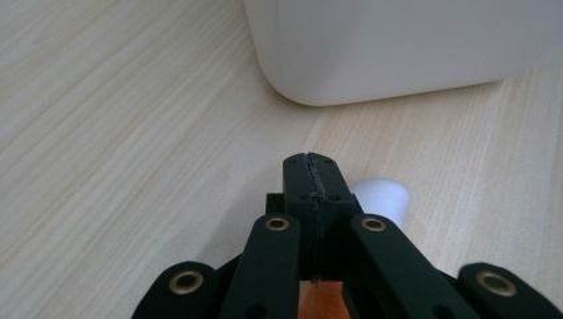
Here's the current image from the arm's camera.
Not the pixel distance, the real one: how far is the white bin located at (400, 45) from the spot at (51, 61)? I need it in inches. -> 8.2 inches
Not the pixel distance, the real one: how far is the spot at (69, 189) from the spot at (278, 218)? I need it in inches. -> 5.1 inches
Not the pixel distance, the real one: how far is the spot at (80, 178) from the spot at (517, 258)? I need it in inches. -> 8.6 inches
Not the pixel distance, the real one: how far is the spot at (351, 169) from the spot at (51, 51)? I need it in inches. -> 8.1 inches
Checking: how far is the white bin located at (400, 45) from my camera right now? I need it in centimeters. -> 12.5 centimeters
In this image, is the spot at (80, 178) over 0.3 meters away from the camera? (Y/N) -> N
